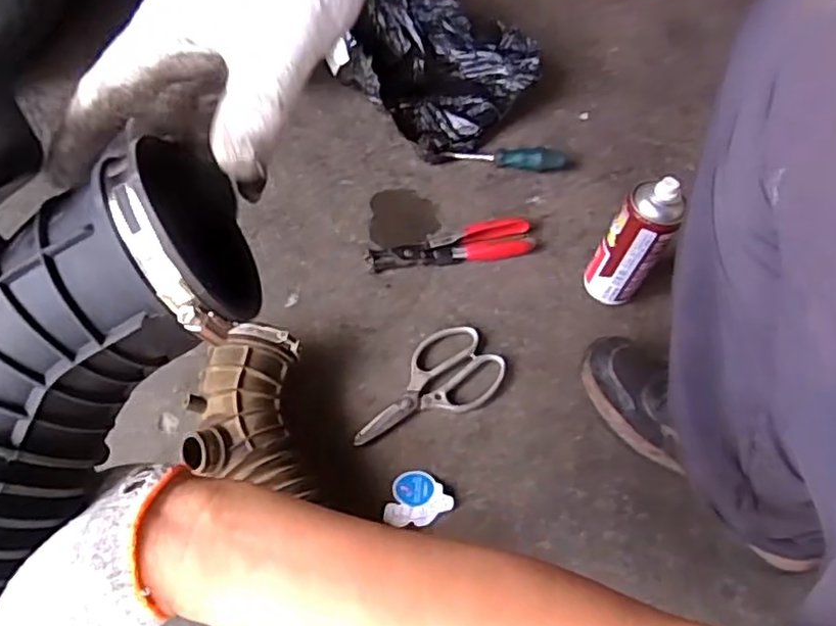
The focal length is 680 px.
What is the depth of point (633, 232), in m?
0.732
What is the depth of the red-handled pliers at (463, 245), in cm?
84.5
